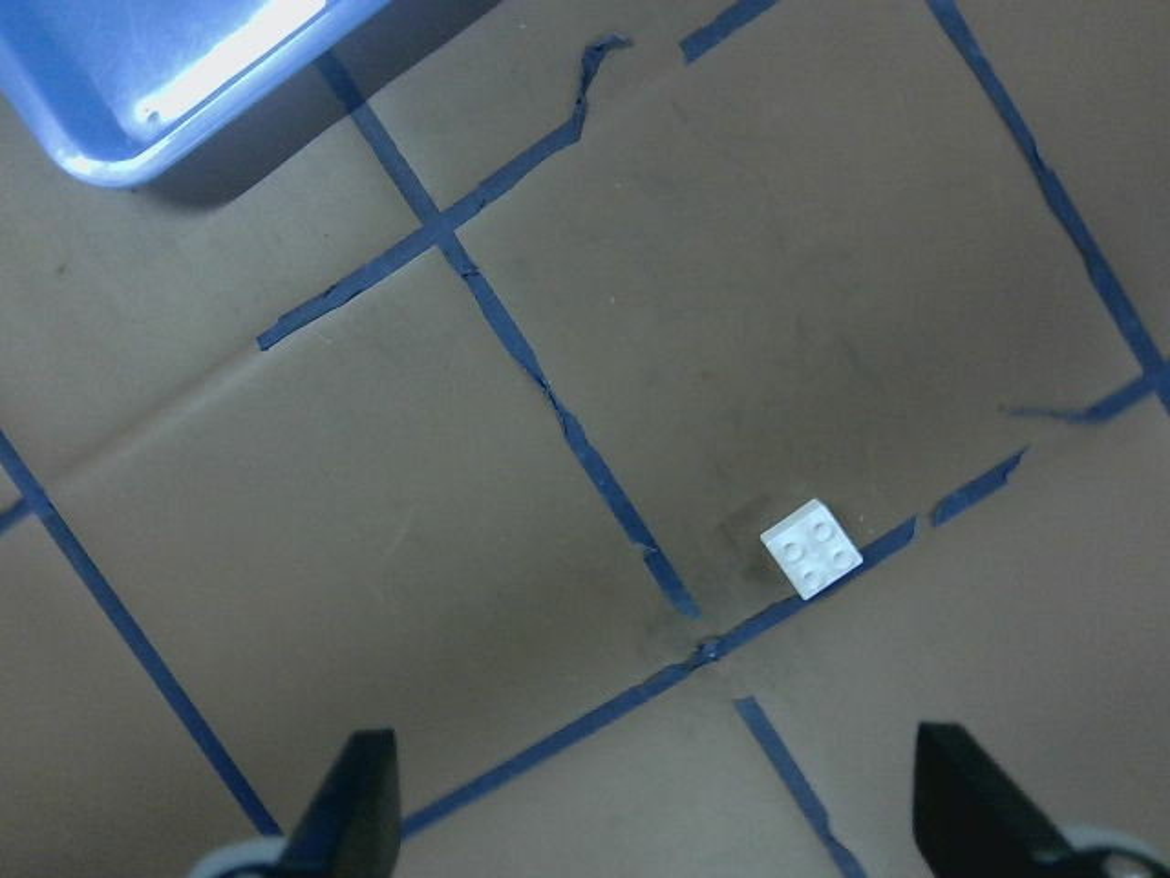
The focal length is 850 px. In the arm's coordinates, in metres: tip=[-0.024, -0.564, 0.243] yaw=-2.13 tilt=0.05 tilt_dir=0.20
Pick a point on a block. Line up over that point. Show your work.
Block: pixel (814, 546)
Where the gripper would land: (634, 533)
Offset right in the picture ≈ 0.080 m
Offset up in the picture ≈ -0.003 m
Picture right, in the arm's axes = (cos(yaw), sin(yaw)) = (cos(-2.13), sin(-2.13)) = (-0.531, -0.848)
Picture up, in the arm's axes = (-sin(yaw), cos(yaw)) = (0.848, -0.531)
Move = offset right * picture right + offset up * picture up = 0.080 * (-0.531, -0.848) + (-0.003) * (0.848, -0.531) = (-0.045, -0.066) m
New position = tip + move = (-0.024, -0.564) + (-0.045, -0.066) = (-0.069, -0.630) m
Distance to move = sqrt((-0.045)^2 + (-0.066)^2) = 0.080 m
Lined up before the move (within 0.02 m)? 0.080 >= 0.02, so no
